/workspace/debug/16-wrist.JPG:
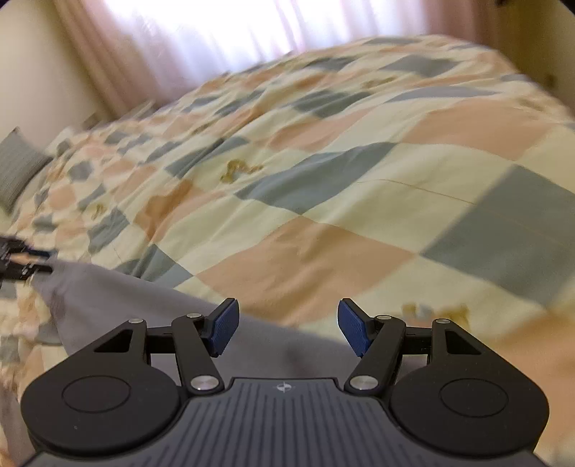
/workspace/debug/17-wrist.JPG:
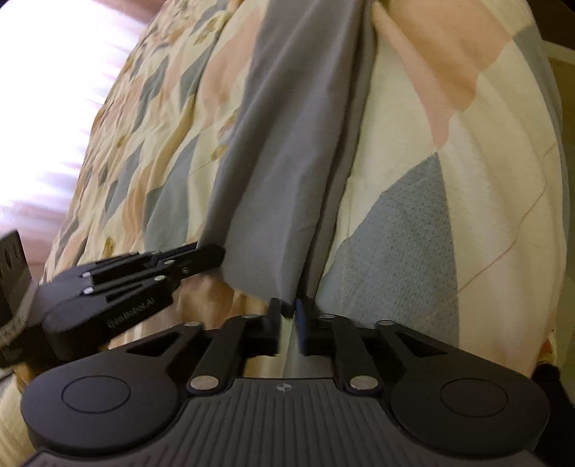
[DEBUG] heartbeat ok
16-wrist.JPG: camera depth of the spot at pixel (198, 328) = 3.6 in
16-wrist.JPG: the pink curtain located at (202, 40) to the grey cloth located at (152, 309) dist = 65.6 in
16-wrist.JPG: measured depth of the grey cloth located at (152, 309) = 11.6 in
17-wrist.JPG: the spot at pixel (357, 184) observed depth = 6.1 in
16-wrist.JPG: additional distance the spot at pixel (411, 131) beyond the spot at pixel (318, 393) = 8.6 in
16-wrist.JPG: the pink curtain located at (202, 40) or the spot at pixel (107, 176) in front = the spot at pixel (107, 176)
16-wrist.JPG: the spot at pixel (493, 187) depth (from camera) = 7.7 in
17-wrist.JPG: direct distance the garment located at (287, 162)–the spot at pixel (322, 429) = 6.3 in
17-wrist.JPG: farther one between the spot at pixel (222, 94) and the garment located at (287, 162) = the spot at pixel (222, 94)
